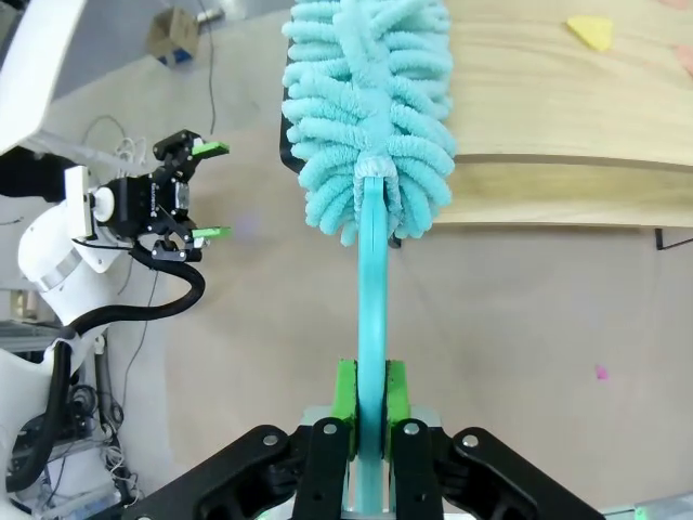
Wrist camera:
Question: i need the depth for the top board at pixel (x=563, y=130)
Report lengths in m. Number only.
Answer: 0.174

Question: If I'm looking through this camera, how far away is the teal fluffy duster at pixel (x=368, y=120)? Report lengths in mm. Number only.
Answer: 122

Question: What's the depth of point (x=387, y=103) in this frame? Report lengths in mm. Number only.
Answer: 122

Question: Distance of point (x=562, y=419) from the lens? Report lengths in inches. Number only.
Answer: 18.0

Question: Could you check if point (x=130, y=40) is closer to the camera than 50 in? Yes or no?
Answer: no

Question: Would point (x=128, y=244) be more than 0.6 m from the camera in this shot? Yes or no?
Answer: no

